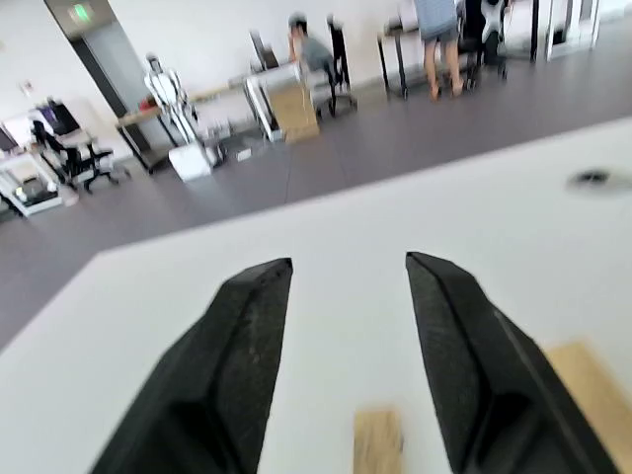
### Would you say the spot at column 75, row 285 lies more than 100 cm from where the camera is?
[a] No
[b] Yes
[a]

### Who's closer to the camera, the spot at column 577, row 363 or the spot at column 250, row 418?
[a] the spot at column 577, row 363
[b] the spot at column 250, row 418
[b]

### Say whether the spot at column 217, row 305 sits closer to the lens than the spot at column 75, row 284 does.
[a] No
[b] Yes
[b]

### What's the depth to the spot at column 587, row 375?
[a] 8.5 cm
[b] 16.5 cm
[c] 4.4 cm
[b]

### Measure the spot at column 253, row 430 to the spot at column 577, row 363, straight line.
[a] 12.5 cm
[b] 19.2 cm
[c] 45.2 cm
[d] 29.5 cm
[b]

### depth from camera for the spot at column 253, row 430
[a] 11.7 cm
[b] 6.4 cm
[b]

